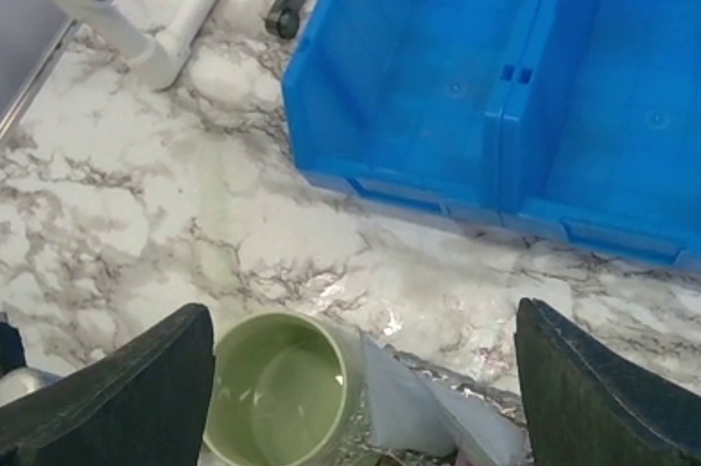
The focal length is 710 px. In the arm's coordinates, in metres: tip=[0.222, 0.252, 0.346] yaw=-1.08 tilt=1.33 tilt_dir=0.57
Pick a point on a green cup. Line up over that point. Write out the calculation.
Green cup: at (287, 366)
Going straight down, the gripper lands at: (489, 436)
Offset right in the image ≈ -0.152 m
Offset up in the image ≈ 0.072 m
Image right, in the arm's axes = (cos(yaw), sin(yaw)) = (cos(-1.08), sin(-1.08)) = (0.471, -0.882)
Image up, in the arm's axes = (-sin(yaw), cos(yaw)) = (0.882, 0.471)
Move = offset right × image right + offset up × image up = -0.152 × (0.471, -0.882) + 0.072 × (0.882, 0.471) = (-0.008, 0.168) m
Target = tip + move = (0.222, 0.252) + (-0.008, 0.168) = (0.214, 0.420) m
Distance to move = √((-0.008)² + 0.168²) = 0.168 m
Already lined up (within 0.02 m)? 0.168 ≥ 0.02, so no
